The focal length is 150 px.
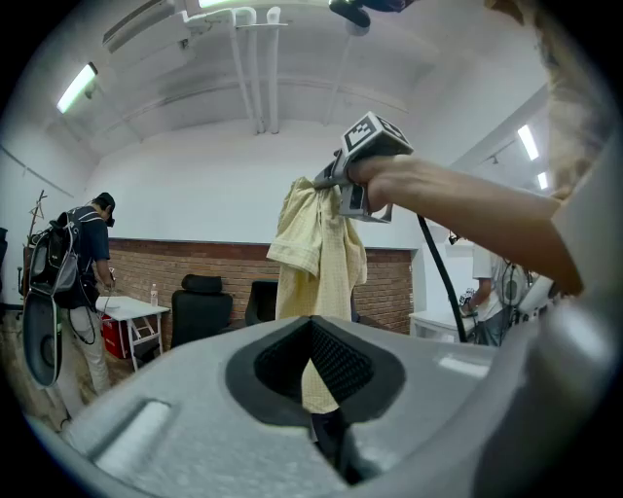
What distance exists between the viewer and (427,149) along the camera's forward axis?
1278mm

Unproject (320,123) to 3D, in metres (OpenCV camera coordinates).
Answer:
(0.116, -1.715, 1.665)

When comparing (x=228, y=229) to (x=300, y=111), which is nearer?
(x=228, y=229)

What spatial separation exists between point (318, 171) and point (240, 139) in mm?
1052

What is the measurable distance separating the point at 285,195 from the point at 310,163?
0.483 m

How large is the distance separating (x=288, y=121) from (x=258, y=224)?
1524 mm

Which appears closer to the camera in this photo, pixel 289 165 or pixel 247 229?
pixel 247 229

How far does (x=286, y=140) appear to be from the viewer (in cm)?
151.4

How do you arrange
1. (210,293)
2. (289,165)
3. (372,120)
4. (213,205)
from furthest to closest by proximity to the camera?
(289,165) > (213,205) > (210,293) > (372,120)

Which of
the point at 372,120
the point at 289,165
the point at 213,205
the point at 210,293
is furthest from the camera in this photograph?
the point at 289,165

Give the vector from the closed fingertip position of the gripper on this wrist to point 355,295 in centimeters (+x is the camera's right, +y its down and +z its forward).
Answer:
(42.5, 42.7, 128.0)

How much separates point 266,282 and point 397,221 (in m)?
1.575

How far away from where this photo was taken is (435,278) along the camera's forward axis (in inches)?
53.11

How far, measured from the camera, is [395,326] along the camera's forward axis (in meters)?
1.382

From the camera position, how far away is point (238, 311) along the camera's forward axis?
120.4 cm

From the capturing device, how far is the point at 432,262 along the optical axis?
1.387 metres

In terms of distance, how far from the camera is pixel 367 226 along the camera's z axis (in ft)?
4.616

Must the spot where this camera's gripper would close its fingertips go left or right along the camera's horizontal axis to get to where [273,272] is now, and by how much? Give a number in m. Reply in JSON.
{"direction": "left", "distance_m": 0.371}

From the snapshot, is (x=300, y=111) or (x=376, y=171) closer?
(x=376, y=171)

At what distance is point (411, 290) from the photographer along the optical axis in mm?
1496

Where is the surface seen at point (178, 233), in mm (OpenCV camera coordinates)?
(-1317, -131, 1149)

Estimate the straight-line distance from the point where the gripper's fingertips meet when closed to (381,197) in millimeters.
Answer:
170

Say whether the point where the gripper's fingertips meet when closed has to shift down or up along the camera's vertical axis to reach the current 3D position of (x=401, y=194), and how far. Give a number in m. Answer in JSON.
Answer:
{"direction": "up", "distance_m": 0.122}

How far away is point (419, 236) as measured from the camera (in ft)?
4.807

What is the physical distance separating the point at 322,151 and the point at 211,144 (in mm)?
1375

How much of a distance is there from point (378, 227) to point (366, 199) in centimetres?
136.4

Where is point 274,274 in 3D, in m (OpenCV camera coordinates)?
(-0.353, 0.256, 1.315)
